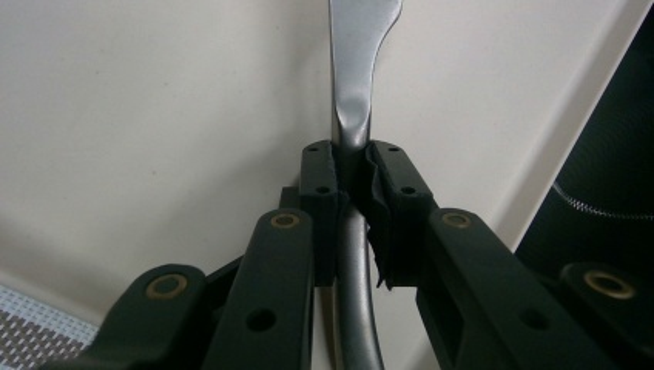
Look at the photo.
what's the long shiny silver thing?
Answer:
a metal knife
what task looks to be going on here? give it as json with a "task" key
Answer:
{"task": "gripping a metal knife over a white surface"}
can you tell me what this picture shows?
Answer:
a black two-fingered gripper is closed around a silver table knife above a pale, smooth surface with a raised edge.
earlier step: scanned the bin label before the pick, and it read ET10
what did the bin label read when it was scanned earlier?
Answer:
ET10
What depth would a depth sensor at the camera report for the blade at (x=355, y=68)? No need to be exact. Answer in a sentence.
Answer:
The estimated depth of the blade at (x=355, y=68) from the camera is 4 inches.
